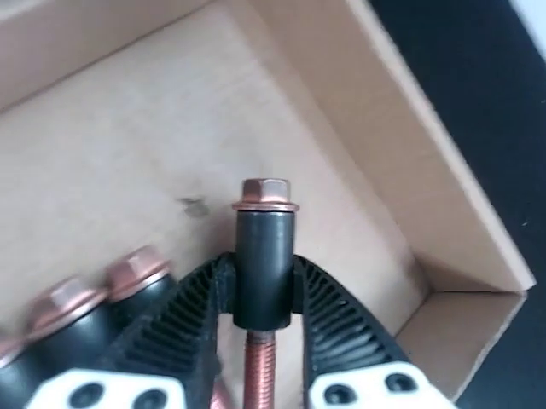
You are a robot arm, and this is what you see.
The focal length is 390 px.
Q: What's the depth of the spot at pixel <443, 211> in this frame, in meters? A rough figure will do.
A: About 0.17 meters.
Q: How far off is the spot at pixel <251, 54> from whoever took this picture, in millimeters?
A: About 173 millimeters.
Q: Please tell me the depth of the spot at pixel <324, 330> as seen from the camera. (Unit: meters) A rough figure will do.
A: About 0.09 meters.
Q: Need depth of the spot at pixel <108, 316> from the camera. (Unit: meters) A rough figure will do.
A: About 0.13 meters.
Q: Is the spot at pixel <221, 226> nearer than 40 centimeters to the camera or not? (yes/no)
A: Yes.
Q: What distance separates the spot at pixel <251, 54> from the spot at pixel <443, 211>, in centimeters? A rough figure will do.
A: About 11 centimeters.
